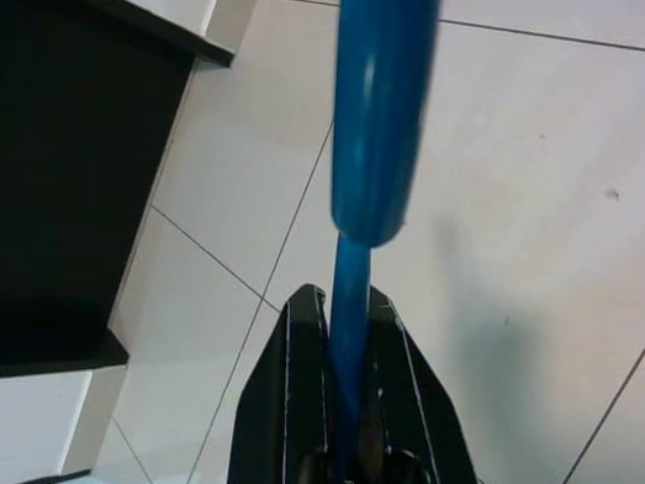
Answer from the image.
**Question:** What depth does the camera see point <569, 332> at, in cm?
**Answer:** 62.7

**Question:** Quick one: depth of point <206, 10>, in cm?
**Answer:** 100.2

**Question:** Is point <447, 222> nearer to the camera than point <360, 336>, or the other way round?
**Answer:** point <360, 336>

**Question:** distance from point <206, 10> to point <569, 332>, in cm?
**Answer:** 87.7

**Question:** How far from the camera would you say point <456, 247> is, in cm?
**Answer:** 72.8

**Question:** How far is point <543, 152> from me, looking through this camera, in cm?
**Answer:** 66.6

**Question:** Please tell me the depth of point <562, 238> as seen from the camera. In cm, please.
**Answer:** 64.1

**Question:** Could you work out the distance between point <543, 152> and point <562, 238>, in cm?
**Answer:** 11.7

